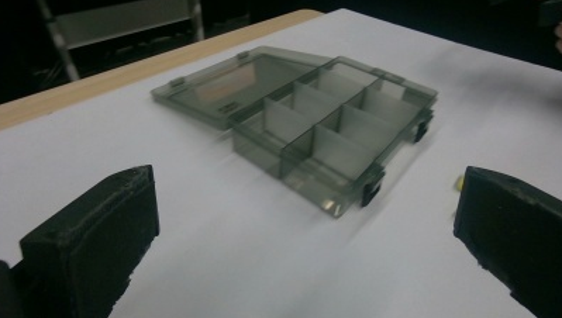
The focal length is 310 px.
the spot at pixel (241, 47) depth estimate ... 502 mm
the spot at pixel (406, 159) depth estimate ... 316 mm
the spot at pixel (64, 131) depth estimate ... 320 mm
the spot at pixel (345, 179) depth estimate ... 288 mm
